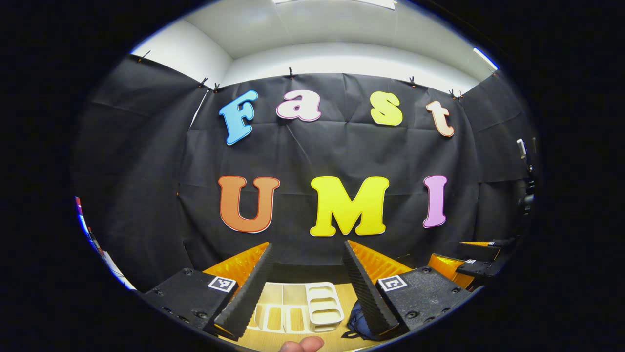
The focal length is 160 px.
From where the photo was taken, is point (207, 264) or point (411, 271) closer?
point (411, 271)

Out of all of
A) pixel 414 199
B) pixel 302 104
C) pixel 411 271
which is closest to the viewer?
pixel 411 271

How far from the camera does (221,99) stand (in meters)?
0.722

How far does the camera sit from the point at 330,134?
0.636 metres

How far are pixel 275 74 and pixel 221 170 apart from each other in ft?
2.472

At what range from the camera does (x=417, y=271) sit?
0.193 feet

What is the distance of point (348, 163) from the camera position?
2.005 ft

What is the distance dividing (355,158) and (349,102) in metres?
0.336

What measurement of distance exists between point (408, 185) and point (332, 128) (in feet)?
1.445

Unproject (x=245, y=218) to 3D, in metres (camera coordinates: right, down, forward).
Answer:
(-0.282, 0.193, 0.594)

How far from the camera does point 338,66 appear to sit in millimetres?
752

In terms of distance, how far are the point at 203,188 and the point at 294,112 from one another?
59.5 cm

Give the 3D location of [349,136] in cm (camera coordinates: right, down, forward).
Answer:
(16.4, -20.5, 63.1)

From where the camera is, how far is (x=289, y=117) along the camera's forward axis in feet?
2.171

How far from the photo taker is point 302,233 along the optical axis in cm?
58.7

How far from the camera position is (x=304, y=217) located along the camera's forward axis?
1.949 feet

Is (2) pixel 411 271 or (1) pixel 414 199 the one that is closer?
(2) pixel 411 271
